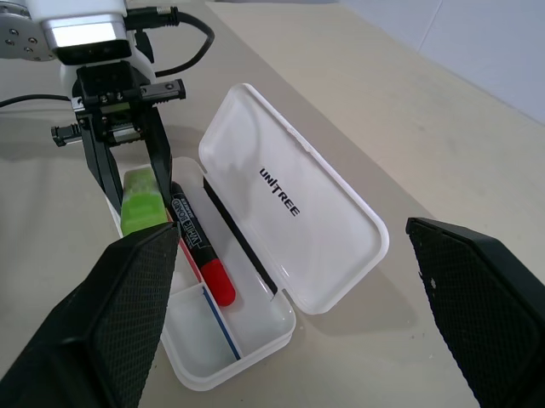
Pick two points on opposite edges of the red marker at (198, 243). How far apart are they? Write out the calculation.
True size ≈ 1.6 cm
Endpoints: (189, 249), (207, 239)
Size in pixels = sqrt((207 - 189)^2 + (249 - 239)^2) = 21 px
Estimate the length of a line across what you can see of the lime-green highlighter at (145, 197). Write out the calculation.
True size ≈ 2.7 cm
Endpoints: (122, 205), (160, 192)
Size in pixels = sqrt((160 - 122)^2 + (205 - 192)^2) = 40 px
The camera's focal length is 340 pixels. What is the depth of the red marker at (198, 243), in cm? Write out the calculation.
Depth = focal length * true size / size in pixels = 340 * 1.6 / 21 = 25.9 cm
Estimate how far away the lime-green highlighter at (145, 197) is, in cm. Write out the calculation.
Depth = focal length * true size / size in pixels = 340 * 2.7 / 40 = 23.0 cm
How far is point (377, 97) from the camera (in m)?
0.53
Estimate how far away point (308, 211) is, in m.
0.24
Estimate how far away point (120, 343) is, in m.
0.06
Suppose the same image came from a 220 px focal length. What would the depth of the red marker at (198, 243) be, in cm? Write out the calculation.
Depth = focal length * true size / size in pixels = 220 * 1.6 / 21 = 16.8 cm
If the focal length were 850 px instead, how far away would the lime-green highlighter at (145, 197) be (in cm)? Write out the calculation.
Depth = focal length * true size / size in pixels = 850 * 2.7 / 40 = 57.4 cm
